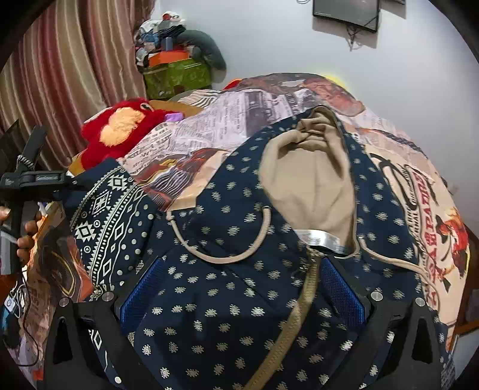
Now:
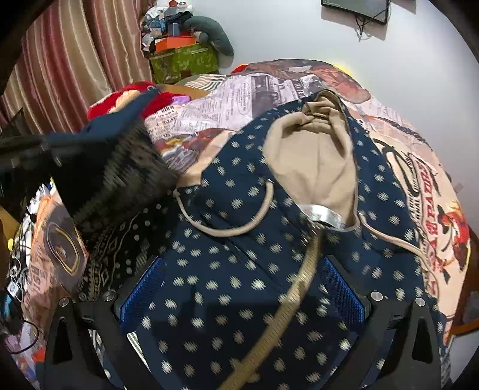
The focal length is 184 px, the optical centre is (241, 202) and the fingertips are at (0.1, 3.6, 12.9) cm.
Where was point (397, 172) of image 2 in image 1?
[395, 186]
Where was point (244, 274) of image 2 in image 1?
[243, 302]
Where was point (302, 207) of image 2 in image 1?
[301, 233]
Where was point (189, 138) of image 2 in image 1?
[183, 159]
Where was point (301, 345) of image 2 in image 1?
[303, 368]
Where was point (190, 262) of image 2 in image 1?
[187, 289]
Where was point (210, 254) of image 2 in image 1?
[208, 281]
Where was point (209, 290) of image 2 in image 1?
[207, 317]
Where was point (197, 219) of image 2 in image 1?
[193, 244]
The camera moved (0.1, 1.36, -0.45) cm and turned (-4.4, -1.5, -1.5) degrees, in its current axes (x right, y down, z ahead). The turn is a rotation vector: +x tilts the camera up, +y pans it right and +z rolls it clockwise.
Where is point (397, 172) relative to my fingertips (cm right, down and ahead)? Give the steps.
Same point in image 1: (395, 186)
Lens distortion: too large to triangulate
Depth ~ 20.4 cm
Right of the camera ~ 24.0 cm
Down from the camera ~ -4.7 cm
Offset = (right, down, depth) - fingertips = (24.0, -4.7, 20.4) - (0.1, 3.6, 12.9) = (23.9, -8.3, 7.5) cm
Would closing now pinch that exact spot? no
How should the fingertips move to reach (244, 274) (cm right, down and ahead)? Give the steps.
Same point in image 1: (243, 302)
Lens distortion: too large to triangulate
Depth ~ 17.5 cm
Right of the camera ~ 0.3 cm
Down from the camera ~ 7.2 cm
Offset = (right, down, depth) - fingertips = (0.3, 7.2, 17.5) - (0.1, 3.6, 12.9) = (0.2, 3.6, 4.6) cm
Would closing now pinch that exact spot? no
